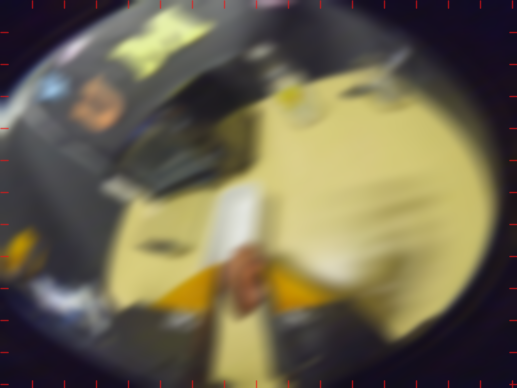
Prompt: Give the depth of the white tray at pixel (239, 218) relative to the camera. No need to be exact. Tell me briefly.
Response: 25 centimetres, roughly.

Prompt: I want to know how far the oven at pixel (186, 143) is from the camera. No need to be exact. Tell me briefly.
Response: 23 centimetres or so.

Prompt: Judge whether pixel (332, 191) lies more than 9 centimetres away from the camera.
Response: Yes.

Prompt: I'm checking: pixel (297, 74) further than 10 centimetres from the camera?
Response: Yes.

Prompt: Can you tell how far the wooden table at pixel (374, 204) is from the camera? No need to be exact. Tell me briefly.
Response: Approximately 17 centimetres.

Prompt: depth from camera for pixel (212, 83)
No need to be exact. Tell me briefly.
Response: That's 26 centimetres.

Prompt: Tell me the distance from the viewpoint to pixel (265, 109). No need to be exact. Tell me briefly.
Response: 39 centimetres, roughly.

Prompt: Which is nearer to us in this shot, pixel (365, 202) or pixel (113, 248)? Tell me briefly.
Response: Pixel (365, 202) is in front.

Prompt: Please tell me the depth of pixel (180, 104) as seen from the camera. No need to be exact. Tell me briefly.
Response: The depth is 18 centimetres.

